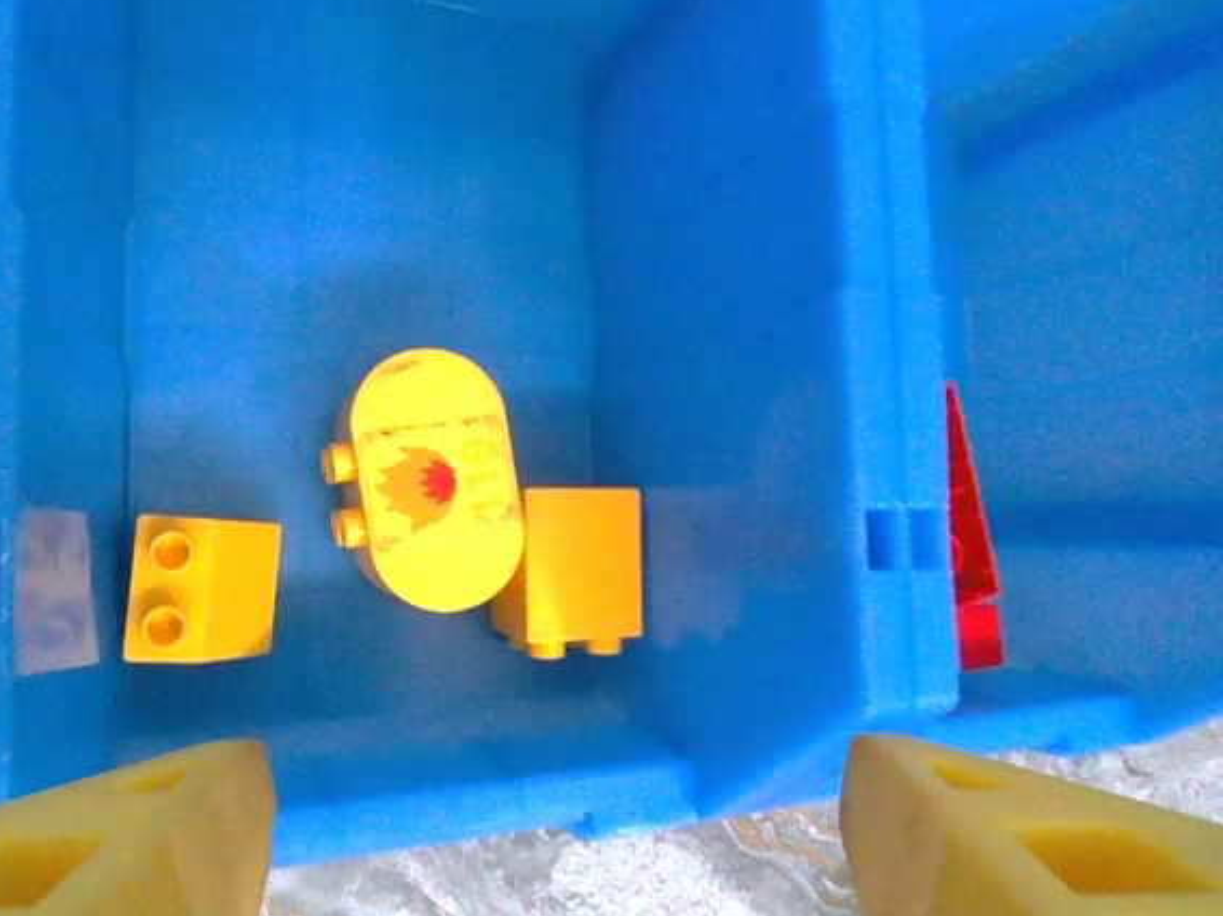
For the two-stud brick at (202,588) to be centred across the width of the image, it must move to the right.
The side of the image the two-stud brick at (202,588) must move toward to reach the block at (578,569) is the right.
